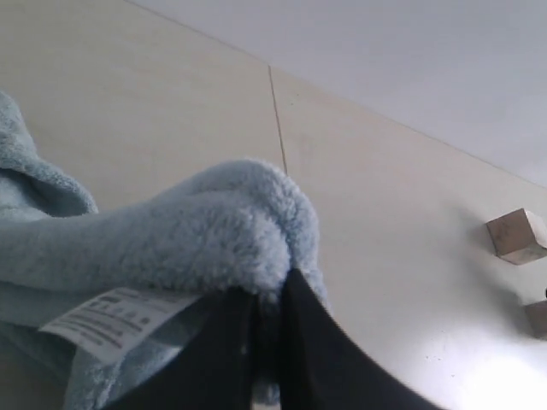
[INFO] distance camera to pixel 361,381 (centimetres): 6.7
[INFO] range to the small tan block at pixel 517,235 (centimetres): 82.3
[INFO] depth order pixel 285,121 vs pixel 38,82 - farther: pixel 285,121
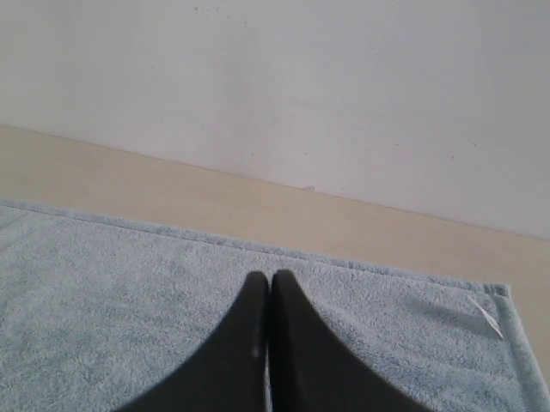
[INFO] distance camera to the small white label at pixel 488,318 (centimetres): 44.4
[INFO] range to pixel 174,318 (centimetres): 42.4
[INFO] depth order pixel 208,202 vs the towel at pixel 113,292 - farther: pixel 208,202
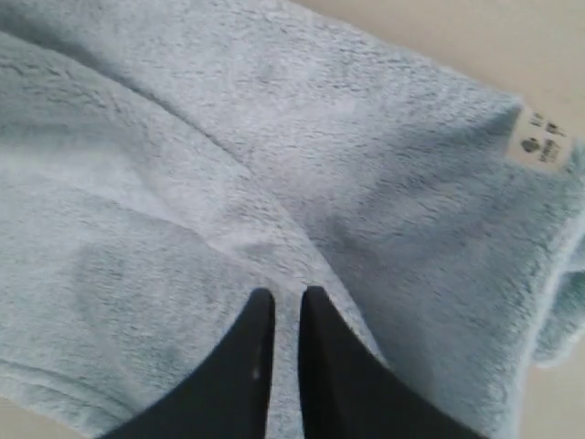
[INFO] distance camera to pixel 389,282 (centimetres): 21.7
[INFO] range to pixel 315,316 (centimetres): 9.9
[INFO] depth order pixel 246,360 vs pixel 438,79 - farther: pixel 438,79
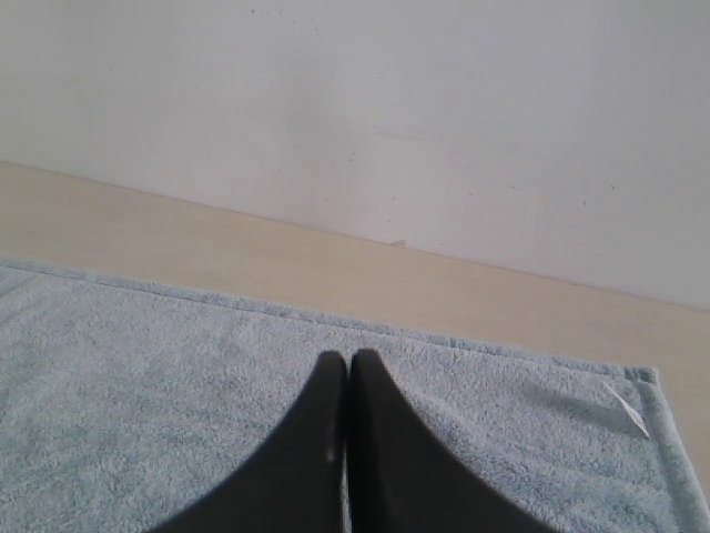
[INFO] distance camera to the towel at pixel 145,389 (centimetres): 44.4
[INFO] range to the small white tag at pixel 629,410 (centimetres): 44.7
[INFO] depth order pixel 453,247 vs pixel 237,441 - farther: pixel 453,247
